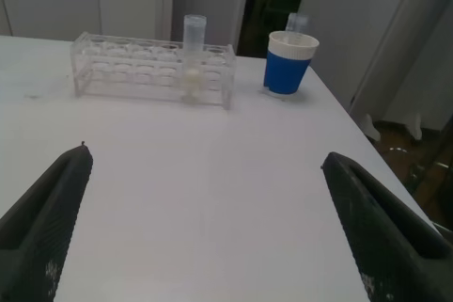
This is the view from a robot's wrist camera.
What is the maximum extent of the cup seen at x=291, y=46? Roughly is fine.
My estimate is 0.10 metres.

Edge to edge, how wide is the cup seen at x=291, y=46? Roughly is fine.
It measures about 0.06 metres.

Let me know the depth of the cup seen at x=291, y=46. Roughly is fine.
Depth: 0.45 metres.

